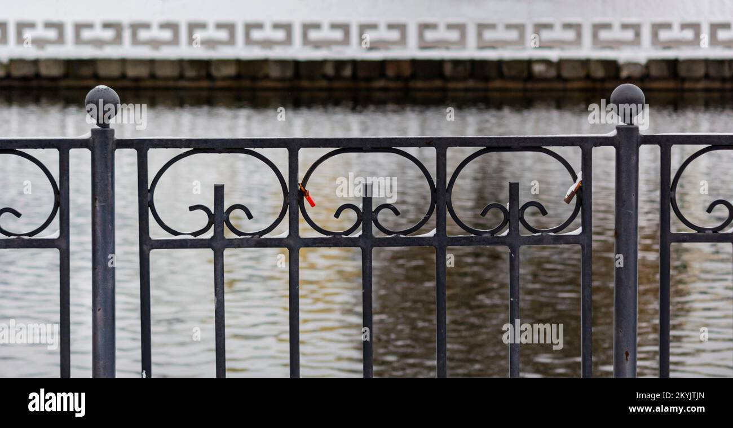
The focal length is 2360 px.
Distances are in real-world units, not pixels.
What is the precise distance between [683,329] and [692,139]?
265 inches

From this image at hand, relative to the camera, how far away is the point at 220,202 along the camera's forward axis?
755 centimetres

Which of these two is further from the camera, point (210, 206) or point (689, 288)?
point (210, 206)

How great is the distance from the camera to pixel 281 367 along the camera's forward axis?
40.9 feet

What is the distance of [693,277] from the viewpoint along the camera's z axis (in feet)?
56.9

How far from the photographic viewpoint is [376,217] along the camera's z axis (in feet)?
24.8

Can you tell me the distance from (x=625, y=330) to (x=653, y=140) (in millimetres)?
640

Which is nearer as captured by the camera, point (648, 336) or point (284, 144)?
point (284, 144)

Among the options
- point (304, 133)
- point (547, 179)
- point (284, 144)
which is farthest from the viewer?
point (304, 133)

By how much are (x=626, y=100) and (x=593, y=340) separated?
600cm

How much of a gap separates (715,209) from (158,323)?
10911mm

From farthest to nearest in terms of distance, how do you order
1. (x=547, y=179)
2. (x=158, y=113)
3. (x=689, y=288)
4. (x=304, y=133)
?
(x=158, y=113), (x=304, y=133), (x=547, y=179), (x=689, y=288)

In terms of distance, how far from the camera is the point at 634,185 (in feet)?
25.3

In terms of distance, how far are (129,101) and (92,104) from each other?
59049 mm

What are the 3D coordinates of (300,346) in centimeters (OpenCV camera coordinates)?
(-37, 75, 1330)

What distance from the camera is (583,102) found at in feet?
227

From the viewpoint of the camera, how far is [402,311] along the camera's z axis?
14859 millimetres

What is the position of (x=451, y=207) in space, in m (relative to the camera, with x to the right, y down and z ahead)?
(0.27, -0.02, 7.46)

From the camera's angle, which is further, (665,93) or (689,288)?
(665,93)

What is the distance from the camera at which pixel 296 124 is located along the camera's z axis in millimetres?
44375

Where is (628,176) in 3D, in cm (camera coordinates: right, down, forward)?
(85, -12, 768)

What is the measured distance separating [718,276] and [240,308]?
162 inches

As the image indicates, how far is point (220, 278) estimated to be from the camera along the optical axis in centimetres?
769
